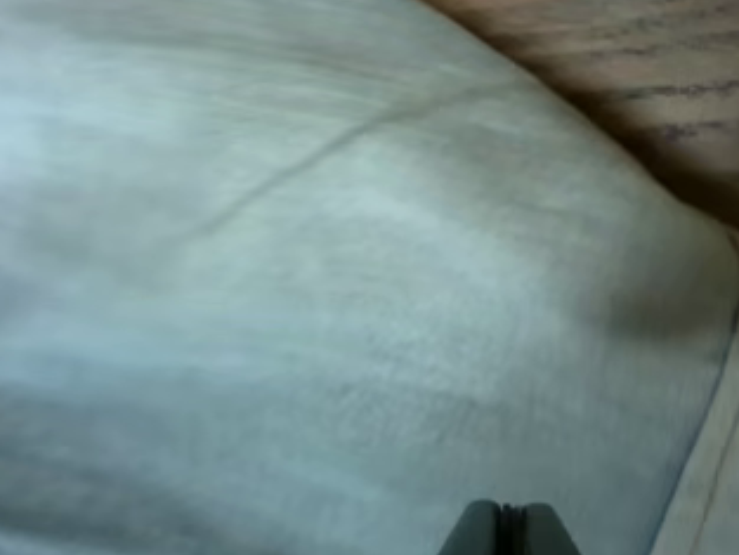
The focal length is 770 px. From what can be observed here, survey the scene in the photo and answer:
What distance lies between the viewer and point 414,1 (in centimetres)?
14.5

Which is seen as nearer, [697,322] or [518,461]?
[697,322]

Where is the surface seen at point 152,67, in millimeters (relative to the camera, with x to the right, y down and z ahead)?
(-45, -45, 173)

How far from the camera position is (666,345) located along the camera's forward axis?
5.30 inches

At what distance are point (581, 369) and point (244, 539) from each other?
0.332 feet

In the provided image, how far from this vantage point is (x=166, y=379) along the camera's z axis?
197 millimetres

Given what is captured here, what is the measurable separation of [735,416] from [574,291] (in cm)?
3.8

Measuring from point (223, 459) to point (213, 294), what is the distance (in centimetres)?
4.3

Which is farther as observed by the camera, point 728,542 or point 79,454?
point 79,454

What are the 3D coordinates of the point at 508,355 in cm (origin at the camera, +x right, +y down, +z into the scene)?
(2.8, 1.6, 15.1)

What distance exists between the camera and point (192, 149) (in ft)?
0.57

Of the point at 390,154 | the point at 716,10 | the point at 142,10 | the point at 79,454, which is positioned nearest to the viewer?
the point at 716,10

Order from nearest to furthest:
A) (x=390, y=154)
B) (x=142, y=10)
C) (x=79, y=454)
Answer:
1. (x=390, y=154)
2. (x=142, y=10)
3. (x=79, y=454)

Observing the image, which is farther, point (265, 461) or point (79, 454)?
point (79, 454)

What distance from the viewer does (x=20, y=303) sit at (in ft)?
0.70

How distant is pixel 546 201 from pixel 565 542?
74 mm

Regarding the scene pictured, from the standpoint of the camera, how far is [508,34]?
0.14 meters

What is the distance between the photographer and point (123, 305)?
0.20 metres

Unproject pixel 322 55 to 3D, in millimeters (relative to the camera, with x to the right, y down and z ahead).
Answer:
(-9, -44, 154)

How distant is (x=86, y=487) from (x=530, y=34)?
166mm

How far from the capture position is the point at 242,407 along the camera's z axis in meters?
0.19

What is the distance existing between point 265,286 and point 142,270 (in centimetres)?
3.3

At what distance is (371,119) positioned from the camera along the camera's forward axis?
151 mm
